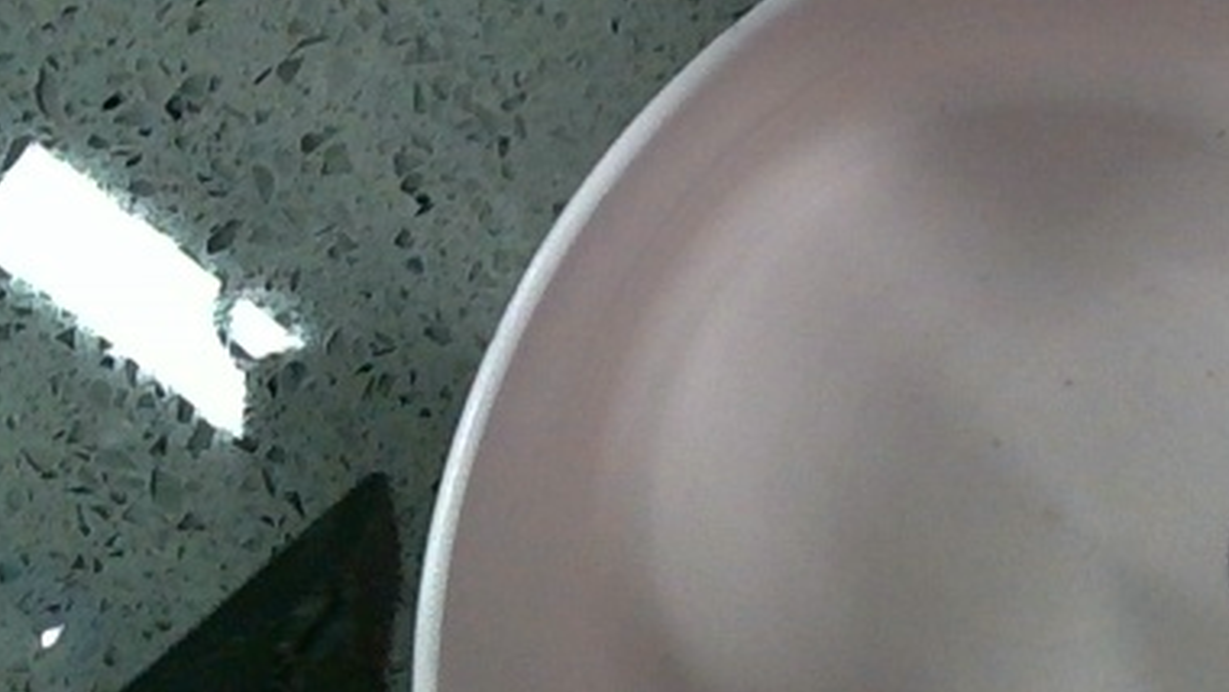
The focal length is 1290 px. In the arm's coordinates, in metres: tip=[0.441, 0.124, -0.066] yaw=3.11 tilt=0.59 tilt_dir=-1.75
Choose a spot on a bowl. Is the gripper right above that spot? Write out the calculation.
Bowl: at (619, 179)
Going straight down, the gripper lands at: (734, 458)
Offset right in the picture: about -0.015 m
Offset up in the picture: about 0.024 m
Picture right, in the arm's axes = (cos(yaw), sin(yaw)) = (cos(3.11), sin(3.11)) = (-1.000, 0.032)
Picture up, in the arm's axes = (-sin(yaw), cos(yaw)) = (-0.032, -1.000)
Move = offset right * picture right + offset up * picture up = -0.015 * (-1.000, 0.032) + 0.024 * (-0.032, -1.000) = (0.014, -0.024) m
New position = tip + move = (0.441, 0.124) + (0.014, -0.024) = (0.455, 0.100) m
Distance to move = sqrt(0.014^2 + (-0.024)^2) = 0.028 m
Lined up (within 0.02 m)? 0.028 >= 0.02, so no
